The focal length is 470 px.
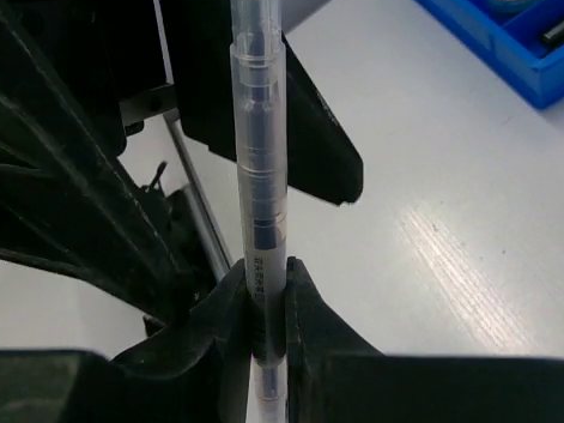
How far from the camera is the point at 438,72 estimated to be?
0.607 meters

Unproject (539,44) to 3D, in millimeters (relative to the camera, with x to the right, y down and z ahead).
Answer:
(305, -197, 547)

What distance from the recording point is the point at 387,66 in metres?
0.651

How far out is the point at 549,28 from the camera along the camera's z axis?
540mm

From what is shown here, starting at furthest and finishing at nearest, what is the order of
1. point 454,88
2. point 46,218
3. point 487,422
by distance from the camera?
point 454,88 → point 46,218 → point 487,422

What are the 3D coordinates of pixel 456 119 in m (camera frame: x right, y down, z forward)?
(0.213, -0.113, 0.568)

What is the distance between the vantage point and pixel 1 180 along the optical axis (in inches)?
4.55

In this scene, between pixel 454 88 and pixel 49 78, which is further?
pixel 454 88

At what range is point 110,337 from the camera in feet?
2.241

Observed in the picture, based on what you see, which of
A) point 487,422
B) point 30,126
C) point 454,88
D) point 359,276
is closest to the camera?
point 487,422

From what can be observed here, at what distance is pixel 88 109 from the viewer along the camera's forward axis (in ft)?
0.480

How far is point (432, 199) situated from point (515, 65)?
17.0 centimetres

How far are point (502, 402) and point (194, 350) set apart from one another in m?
0.055

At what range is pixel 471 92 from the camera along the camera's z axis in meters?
0.573

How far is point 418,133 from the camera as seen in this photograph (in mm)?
584

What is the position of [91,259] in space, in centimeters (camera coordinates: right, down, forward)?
(-4.0, 1.0, 9.9)

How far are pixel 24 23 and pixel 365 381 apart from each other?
13.4 centimetres

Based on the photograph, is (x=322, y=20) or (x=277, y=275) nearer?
(x=277, y=275)

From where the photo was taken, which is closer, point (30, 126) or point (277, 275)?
point (30, 126)

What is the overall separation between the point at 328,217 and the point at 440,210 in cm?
13.7

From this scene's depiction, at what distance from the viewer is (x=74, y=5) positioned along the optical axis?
0.133 m

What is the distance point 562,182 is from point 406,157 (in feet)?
0.566

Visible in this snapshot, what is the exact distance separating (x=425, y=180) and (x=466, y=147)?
0.197 feet
